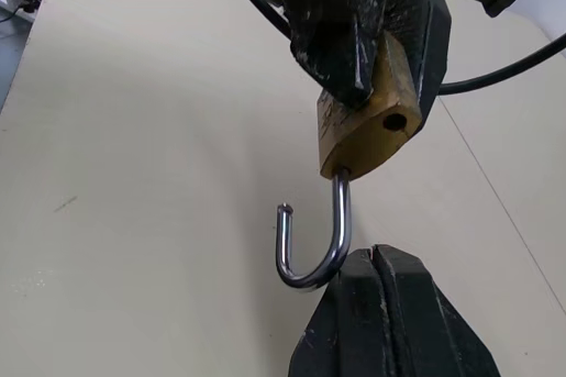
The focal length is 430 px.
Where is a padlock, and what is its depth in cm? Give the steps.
Location: (362, 130)
Edges: (319, 164), (410, 70)
Span in pixels = √((410 - 319)² + (164 - 70)²) = 131 px
True span ≈ 2.8 cm
Distance from the camera = focal length × true span / span in pixels = 430 × 2.8 / 131 = 9.2 cm
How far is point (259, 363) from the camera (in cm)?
21.8
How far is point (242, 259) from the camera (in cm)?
25.3
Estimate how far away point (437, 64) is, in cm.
9.3
